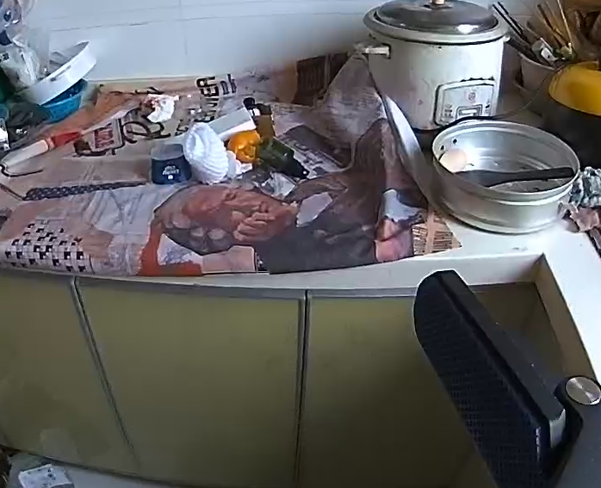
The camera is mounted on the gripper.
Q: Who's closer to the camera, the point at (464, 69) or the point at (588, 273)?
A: the point at (588, 273)
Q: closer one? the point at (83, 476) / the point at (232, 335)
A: the point at (232, 335)
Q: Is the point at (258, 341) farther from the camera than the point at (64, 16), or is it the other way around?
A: the point at (64, 16)
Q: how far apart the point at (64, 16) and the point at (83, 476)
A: ~1090 mm
